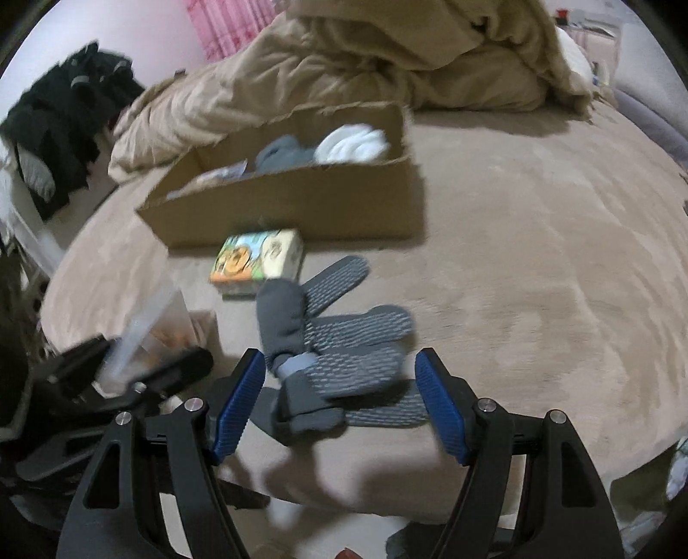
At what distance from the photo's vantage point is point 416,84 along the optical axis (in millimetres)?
315

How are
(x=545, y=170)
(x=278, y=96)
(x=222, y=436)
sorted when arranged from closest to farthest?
(x=222, y=436)
(x=545, y=170)
(x=278, y=96)

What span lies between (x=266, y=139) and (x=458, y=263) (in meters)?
0.232

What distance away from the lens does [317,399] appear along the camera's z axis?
120 millimetres

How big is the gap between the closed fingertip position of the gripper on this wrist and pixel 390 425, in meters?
0.045

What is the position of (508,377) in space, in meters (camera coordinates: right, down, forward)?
(0.091, 0.051, 0.115)

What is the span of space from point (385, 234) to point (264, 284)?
0.092 metres

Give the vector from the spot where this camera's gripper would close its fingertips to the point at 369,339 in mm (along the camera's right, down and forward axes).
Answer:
(14, -7, 5)

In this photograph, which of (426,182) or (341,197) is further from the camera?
(426,182)

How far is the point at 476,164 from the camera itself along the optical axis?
0.758ft

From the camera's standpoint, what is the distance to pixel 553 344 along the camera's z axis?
4.47 inches

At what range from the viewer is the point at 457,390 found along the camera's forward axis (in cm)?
8.1

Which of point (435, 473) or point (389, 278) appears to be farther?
point (389, 278)

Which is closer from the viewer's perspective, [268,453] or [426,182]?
[268,453]

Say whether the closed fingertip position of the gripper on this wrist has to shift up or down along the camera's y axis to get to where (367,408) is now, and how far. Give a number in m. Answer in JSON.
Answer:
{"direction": "down", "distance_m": 0.026}

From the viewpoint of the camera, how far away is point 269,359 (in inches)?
5.57

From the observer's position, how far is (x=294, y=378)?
12.5 centimetres

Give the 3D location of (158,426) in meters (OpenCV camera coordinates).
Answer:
(-0.061, 0.049, 0.064)

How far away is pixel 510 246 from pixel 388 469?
0.537ft

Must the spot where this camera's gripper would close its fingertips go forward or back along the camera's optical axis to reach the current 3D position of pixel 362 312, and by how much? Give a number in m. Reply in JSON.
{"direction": "forward", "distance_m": 0.033}

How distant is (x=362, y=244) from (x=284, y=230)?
61 mm

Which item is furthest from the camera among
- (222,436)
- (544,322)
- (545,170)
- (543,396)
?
(545,170)

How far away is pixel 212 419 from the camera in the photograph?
68mm

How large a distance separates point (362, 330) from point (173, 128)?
0.617 meters

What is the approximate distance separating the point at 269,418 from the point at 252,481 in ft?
0.170

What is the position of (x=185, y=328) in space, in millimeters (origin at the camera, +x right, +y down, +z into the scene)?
(-87, 26, 130)

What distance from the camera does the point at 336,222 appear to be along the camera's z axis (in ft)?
0.605
